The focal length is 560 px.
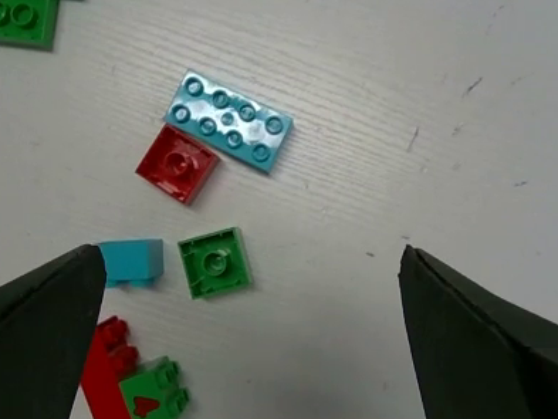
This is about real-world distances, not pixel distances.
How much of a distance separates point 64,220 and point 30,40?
4.10 inches

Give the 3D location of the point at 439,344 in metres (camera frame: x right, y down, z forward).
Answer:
(0.034, 0.028, 0.118)

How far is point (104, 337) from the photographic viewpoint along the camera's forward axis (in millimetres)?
292

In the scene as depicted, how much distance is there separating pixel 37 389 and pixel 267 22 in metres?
0.253

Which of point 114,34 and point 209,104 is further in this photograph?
point 114,34

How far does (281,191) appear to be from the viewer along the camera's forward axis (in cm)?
31.5

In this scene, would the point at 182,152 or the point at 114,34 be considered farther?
the point at 114,34

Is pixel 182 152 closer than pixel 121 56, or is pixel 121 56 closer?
pixel 182 152

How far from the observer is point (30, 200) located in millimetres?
321

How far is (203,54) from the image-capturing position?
31.7 cm

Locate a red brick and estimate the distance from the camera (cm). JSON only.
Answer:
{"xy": [176, 162], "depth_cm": 30.2}

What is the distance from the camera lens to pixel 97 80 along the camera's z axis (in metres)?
0.319

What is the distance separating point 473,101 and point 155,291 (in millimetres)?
209

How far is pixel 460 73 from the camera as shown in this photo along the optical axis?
310mm

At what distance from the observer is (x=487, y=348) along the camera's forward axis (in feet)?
0.300

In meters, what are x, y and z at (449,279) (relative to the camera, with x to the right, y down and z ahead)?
(0.037, 0.015, 0.121)

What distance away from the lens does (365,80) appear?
0.313 m

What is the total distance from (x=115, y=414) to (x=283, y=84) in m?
0.198
